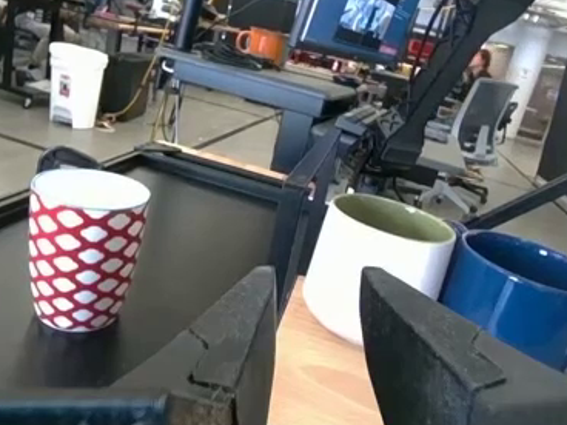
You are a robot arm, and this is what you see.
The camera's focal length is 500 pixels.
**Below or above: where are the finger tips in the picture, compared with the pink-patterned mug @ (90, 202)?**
Below.

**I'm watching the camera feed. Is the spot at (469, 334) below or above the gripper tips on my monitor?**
Below.

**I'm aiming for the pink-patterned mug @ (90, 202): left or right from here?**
Left.

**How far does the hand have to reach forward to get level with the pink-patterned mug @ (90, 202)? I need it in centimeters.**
Around 24.6 cm.

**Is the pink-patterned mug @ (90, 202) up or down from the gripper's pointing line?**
Down.

